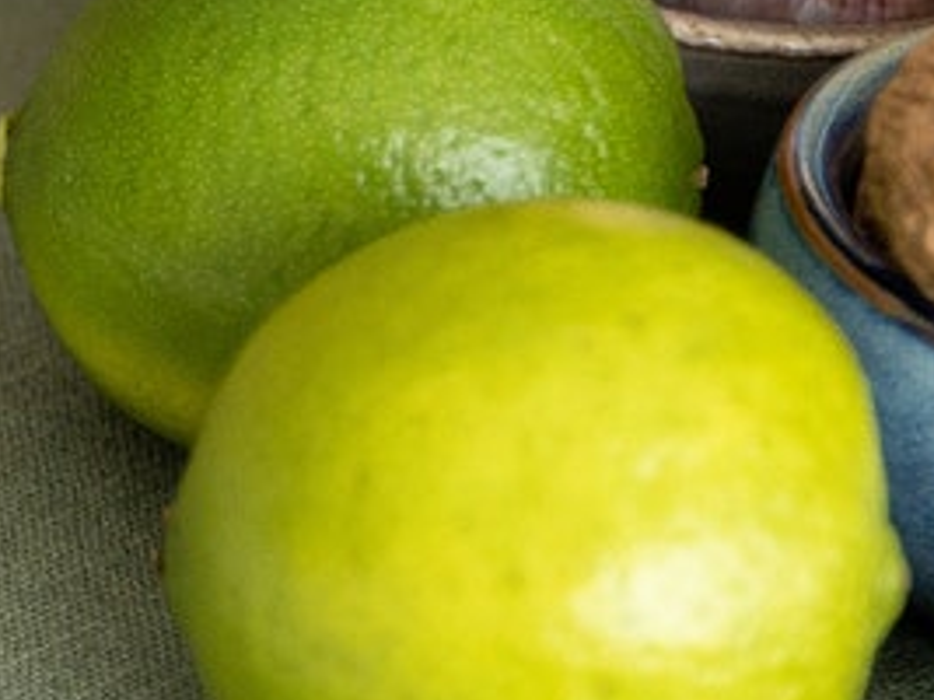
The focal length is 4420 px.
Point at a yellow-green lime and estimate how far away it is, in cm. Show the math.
Position in the image: (540, 544)
Endpoints: (169, 579), (890, 523)
Span in pixels = √((890 - 169)² + (579 - 523)²) = 723 px
Real span ≈ 5.3 cm
Distance from the camera = focal length · real span / span in pixels = 4420 · 5.3 / 723 = 32.4 cm
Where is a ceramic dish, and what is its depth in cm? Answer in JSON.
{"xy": [813, 50], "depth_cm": 39.2}
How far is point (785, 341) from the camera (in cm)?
32.8
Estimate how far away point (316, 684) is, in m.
0.329
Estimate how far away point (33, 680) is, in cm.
36.9
